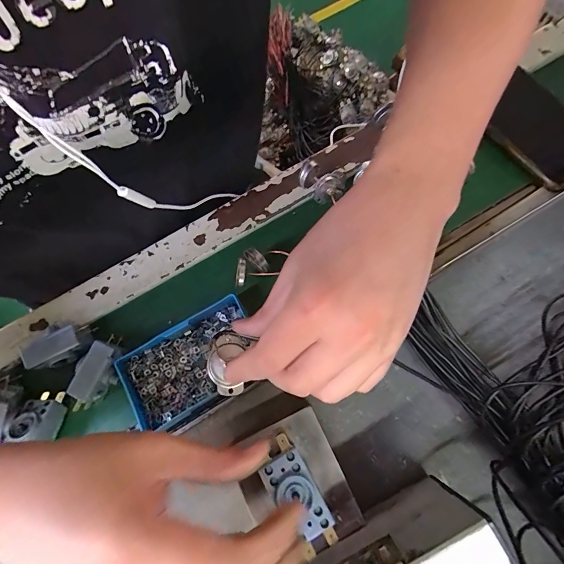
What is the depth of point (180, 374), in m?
0.28
